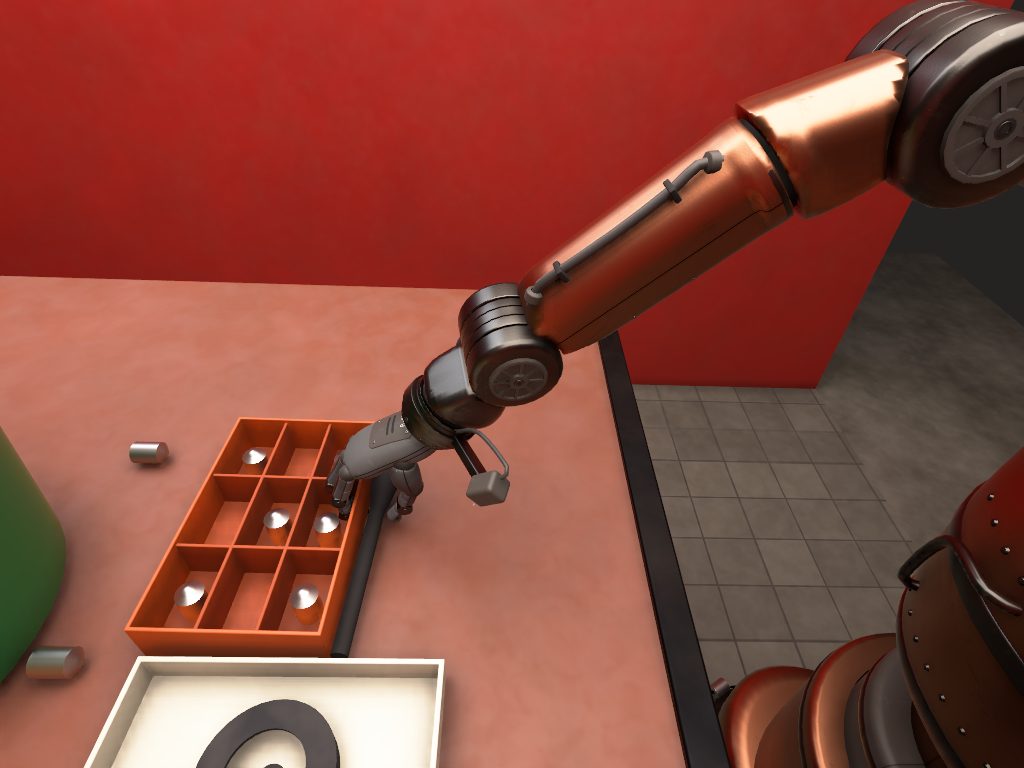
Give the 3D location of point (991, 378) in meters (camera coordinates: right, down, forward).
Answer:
(1.813, -0.021, 2.137)

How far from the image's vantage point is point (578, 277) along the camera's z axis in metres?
0.357

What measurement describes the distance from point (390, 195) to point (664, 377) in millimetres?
1099

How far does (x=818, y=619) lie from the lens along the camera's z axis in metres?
1.372

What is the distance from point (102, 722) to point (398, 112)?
138.5cm

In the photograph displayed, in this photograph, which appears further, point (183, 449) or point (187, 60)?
point (187, 60)

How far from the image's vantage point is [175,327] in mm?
756

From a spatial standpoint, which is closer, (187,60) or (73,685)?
(73,685)

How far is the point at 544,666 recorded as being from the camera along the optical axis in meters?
0.439

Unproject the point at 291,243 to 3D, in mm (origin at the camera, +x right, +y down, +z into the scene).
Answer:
(-647, -412, 1659)

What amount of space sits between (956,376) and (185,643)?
2.590m

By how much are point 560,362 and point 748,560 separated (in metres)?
1.336

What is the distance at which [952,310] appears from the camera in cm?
250.2

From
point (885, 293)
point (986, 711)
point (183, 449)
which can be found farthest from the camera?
point (885, 293)

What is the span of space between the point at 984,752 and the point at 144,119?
1.912m

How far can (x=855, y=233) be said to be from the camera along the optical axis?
5.419ft

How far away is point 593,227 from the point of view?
1.187 ft

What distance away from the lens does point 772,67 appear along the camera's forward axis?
53.90 inches

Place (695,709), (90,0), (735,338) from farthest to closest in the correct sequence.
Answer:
(735,338), (90,0), (695,709)

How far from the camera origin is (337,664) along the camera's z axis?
40.9 cm

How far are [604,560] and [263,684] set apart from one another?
0.290 m

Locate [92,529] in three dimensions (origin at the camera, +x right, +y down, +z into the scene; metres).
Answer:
(-0.383, 0.133, 0.516)

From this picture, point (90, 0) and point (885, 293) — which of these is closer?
point (90, 0)
